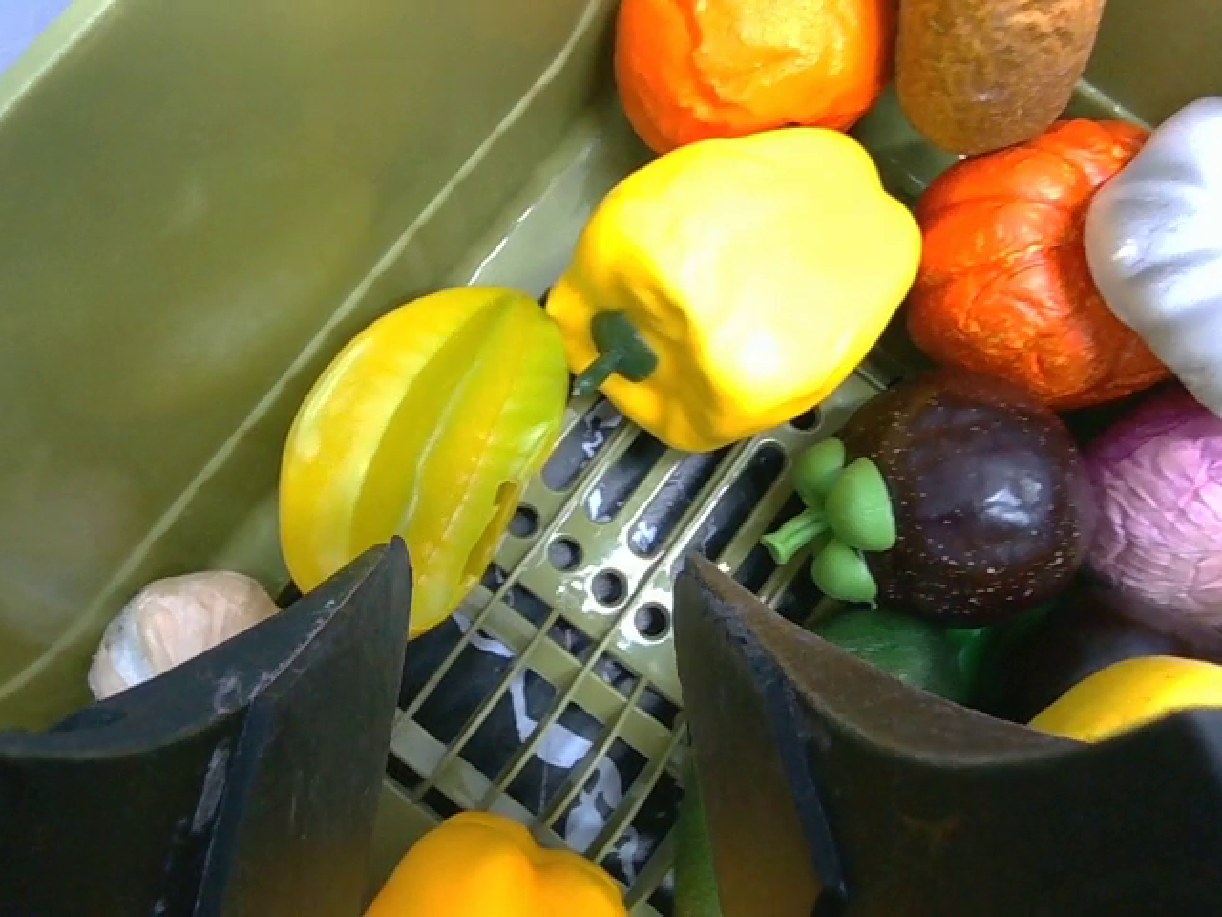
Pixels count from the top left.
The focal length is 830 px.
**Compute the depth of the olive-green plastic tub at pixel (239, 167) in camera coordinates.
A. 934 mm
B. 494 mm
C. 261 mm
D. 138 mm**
D.

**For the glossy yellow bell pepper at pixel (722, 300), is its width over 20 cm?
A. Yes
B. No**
B.

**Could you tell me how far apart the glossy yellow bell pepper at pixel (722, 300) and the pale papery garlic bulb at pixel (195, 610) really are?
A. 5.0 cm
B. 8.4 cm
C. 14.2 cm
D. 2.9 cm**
C.

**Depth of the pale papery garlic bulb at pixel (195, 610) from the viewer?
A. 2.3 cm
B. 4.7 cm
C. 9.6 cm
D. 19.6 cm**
D.

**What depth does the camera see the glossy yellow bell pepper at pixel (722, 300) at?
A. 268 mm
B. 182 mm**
B.

